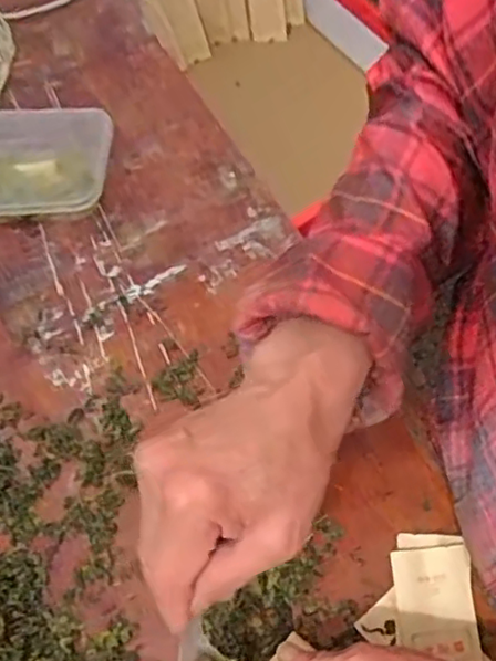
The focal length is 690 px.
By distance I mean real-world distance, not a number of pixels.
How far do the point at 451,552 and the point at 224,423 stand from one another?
0.238 meters

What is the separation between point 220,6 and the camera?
1.109 m

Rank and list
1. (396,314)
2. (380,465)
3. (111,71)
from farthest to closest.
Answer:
(111,71)
(380,465)
(396,314)

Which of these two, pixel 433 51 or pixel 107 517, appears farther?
pixel 107 517

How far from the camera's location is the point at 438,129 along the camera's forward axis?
1.229 ft

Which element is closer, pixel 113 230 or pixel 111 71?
pixel 113 230

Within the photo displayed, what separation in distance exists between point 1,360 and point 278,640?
333 mm

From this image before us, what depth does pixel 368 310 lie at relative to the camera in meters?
0.342

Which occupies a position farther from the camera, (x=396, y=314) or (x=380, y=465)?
(x=380, y=465)

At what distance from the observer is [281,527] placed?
11.66 inches

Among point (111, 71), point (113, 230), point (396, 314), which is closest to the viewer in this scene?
point (396, 314)

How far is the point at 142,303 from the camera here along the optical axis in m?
0.615

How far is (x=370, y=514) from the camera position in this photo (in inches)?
19.44

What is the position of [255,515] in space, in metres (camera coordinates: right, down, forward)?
(0.003, 0.081, 0.291)

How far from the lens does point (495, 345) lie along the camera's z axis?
33.8cm

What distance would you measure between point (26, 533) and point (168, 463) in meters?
0.280

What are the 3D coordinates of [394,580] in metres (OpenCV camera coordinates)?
(0.102, 0.174, 0.448)

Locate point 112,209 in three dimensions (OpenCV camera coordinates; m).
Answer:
(-0.117, -0.099, 0.667)

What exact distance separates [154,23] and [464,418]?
815 millimetres

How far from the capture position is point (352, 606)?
1.512 feet

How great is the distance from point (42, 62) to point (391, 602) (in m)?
0.629

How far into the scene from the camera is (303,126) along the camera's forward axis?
4.203 ft

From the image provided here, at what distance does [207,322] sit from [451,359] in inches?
9.41
